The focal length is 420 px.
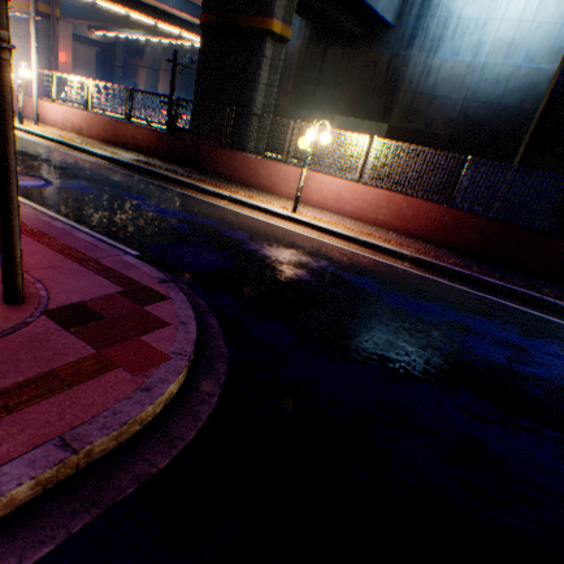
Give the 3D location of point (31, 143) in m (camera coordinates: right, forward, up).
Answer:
(-9.59, 15.54, 5.25)

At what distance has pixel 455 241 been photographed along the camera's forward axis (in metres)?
11.9

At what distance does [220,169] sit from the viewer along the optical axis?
1513 cm

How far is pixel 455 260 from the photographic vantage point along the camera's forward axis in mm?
11018

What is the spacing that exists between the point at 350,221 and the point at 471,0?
14115 millimetres

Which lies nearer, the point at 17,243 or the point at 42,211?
the point at 17,243

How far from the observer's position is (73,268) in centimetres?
539

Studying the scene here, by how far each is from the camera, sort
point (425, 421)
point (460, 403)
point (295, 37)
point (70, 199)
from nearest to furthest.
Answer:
point (425, 421) → point (460, 403) → point (70, 199) → point (295, 37)

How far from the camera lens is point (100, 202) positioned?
9.76m

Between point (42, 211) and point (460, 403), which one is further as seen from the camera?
point (42, 211)

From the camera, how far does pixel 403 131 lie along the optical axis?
22821 mm

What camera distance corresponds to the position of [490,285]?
979 cm

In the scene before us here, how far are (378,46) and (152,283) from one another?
2159 centimetres

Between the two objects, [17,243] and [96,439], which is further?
[17,243]

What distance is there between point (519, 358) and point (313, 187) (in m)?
8.41

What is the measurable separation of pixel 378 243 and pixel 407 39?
15.6 metres

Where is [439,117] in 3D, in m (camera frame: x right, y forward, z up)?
(7.29, 21.94, 7.61)

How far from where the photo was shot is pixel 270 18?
1510 centimetres

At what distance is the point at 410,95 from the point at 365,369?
20.6 m

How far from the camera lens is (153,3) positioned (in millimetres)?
26352

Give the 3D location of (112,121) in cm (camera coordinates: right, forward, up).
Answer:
(-707, 1734, 656)

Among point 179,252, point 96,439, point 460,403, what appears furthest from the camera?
point 179,252

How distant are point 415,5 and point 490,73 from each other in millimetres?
4768
